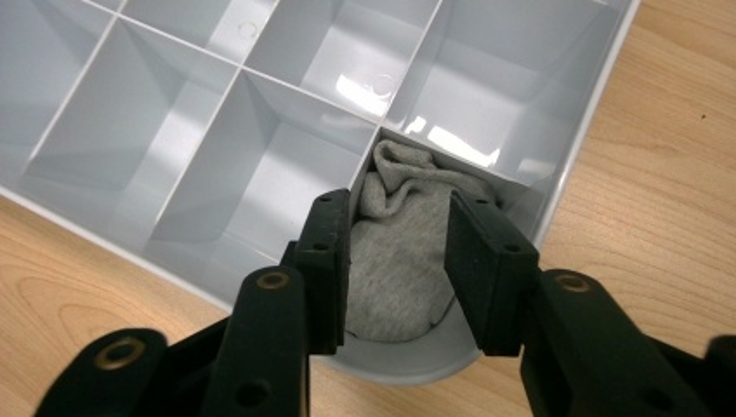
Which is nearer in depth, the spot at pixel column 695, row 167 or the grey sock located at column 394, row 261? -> the grey sock located at column 394, row 261
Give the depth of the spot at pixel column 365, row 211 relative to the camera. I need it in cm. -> 15.7 cm
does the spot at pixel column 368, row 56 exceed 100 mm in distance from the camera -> yep
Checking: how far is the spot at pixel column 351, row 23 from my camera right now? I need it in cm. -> 20.8 cm
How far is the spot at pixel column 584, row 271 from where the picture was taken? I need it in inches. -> 7.1 in
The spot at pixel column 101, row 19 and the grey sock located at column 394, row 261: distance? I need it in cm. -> 17.8 cm
